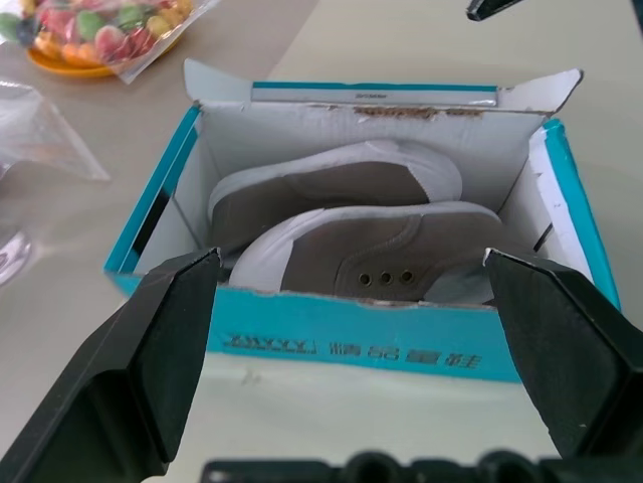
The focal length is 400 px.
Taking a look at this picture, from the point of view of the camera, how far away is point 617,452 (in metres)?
0.062

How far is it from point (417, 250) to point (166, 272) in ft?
0.489

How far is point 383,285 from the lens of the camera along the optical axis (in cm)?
20.4

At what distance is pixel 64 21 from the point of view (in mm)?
381

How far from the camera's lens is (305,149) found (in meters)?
0.246

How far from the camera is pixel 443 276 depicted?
0.204 metres

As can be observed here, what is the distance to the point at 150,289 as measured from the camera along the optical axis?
0.073 metres

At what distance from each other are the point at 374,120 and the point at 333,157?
0.108 ft

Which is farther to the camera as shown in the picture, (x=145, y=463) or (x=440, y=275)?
(x=440, y=275)

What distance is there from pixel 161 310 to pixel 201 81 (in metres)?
0.217

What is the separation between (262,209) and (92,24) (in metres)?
0.299

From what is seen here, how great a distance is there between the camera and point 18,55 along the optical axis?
43.7 centimetres

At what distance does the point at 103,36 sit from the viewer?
36.6 centimetres

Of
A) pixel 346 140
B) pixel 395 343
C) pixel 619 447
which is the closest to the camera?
pixel 619 447

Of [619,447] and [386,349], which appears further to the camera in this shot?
[386,349]

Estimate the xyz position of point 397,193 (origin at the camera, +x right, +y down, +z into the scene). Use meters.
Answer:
(0.042, -0.028, 0.221)

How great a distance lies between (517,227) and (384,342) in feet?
0.352

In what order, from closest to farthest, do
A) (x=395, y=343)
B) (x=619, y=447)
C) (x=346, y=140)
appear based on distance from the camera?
(x=619, y=447) < (x=395, y=343) < (x=346, y=140)

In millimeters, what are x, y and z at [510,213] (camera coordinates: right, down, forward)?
(115, -18, 238)

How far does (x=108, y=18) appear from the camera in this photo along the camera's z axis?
14.78 inches

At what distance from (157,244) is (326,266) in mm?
88

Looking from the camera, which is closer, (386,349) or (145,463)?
(145,463)

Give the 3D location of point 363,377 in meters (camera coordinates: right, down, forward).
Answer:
(0.023, 0.073, 0.214)
